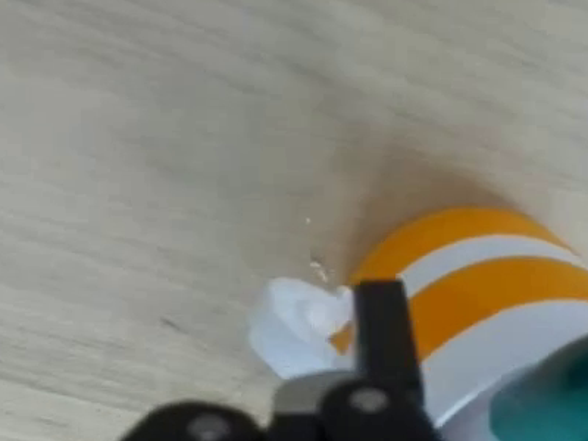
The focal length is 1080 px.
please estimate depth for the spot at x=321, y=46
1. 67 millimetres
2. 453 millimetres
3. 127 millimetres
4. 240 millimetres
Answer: 4.
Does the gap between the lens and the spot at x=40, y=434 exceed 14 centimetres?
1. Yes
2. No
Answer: 1.
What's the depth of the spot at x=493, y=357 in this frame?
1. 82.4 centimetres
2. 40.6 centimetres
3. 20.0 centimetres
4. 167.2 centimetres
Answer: 3.
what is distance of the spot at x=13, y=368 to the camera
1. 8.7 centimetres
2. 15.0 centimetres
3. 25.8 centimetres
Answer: 3.
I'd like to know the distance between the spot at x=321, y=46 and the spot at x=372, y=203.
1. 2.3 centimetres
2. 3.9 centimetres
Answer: 2.
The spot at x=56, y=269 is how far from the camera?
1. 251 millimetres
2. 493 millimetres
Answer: 1.
